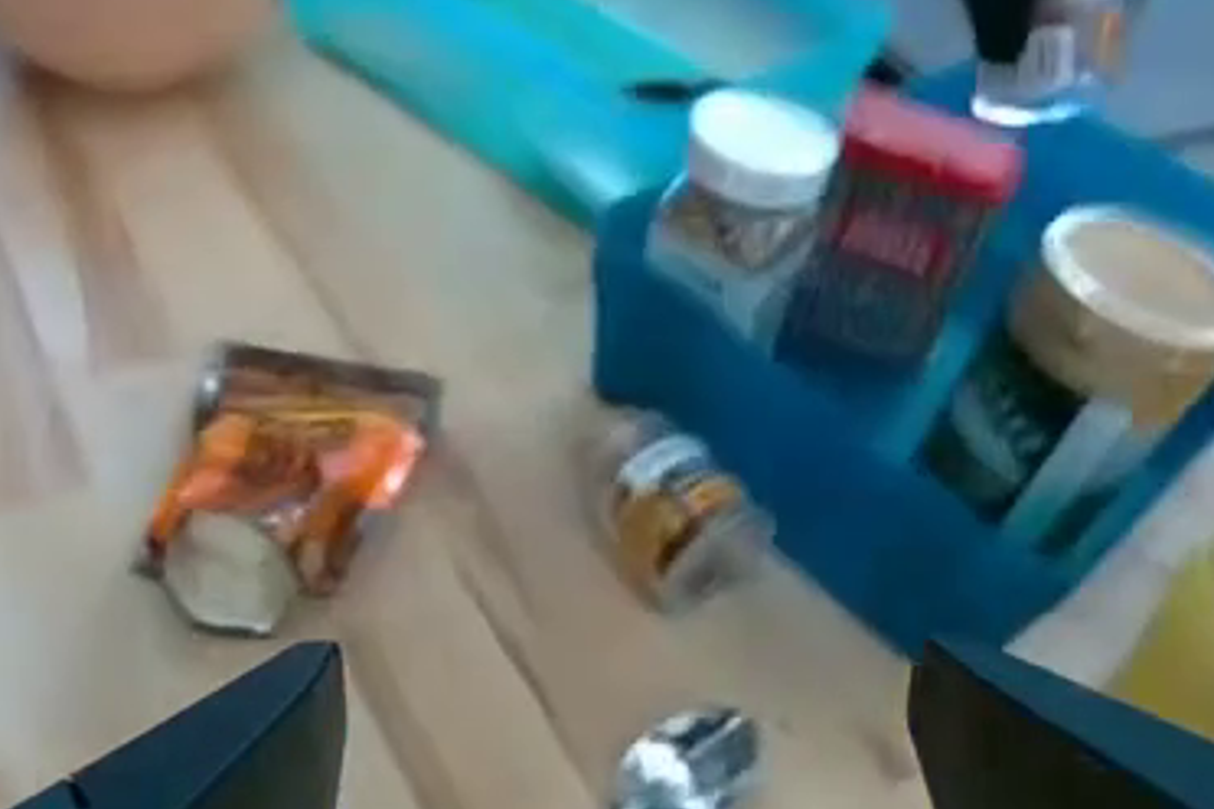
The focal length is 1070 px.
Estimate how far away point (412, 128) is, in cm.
48.7
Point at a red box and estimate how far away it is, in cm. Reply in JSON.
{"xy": [912, 236], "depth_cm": 38.4}
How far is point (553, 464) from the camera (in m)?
0.36
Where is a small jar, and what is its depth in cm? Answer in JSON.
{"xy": [677, 520], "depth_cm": 30.3}
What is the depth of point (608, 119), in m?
0.42
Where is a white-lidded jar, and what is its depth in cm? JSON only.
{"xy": [748, 177], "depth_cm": 29.8}
